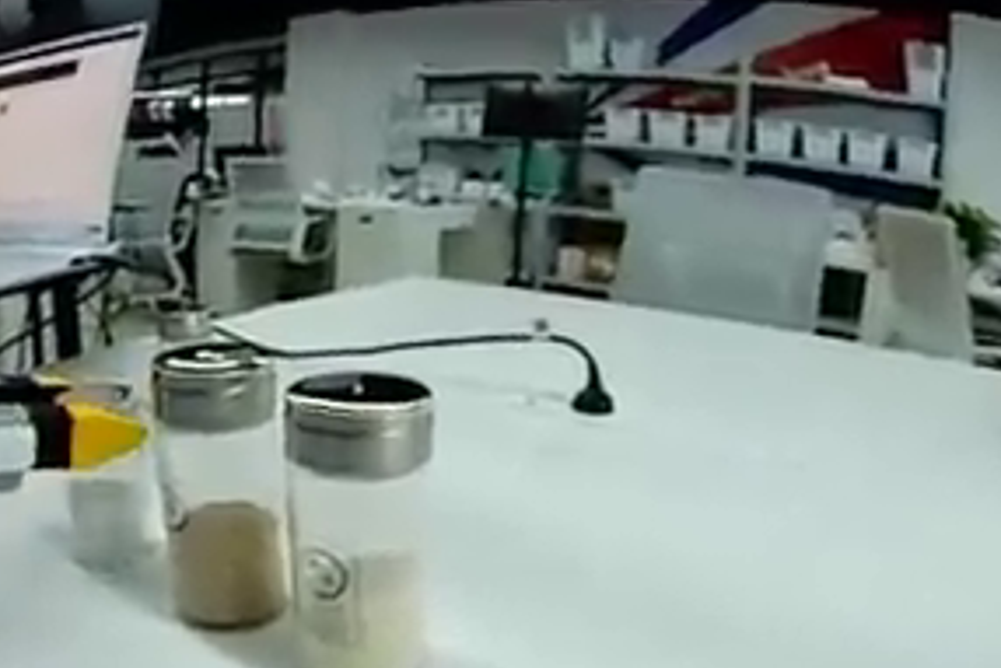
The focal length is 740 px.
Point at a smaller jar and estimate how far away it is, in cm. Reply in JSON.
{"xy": [355, 431], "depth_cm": 25.2}
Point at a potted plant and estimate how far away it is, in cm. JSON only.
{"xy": [978, 229], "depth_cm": 255.1}
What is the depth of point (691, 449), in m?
0.578
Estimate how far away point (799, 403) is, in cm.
72.1
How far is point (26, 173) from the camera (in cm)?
72.1
